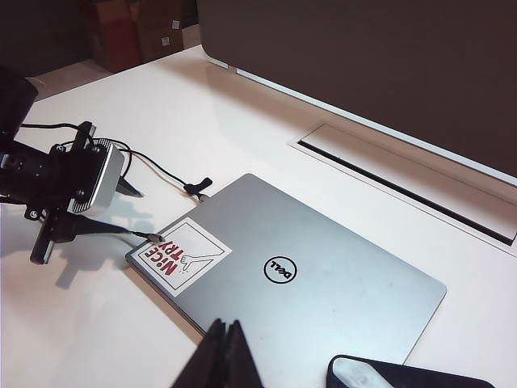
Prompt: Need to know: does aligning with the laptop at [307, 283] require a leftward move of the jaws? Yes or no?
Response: no

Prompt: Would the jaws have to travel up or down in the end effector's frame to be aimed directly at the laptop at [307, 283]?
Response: down

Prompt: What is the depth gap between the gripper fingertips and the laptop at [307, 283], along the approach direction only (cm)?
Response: 25.3 centimetres

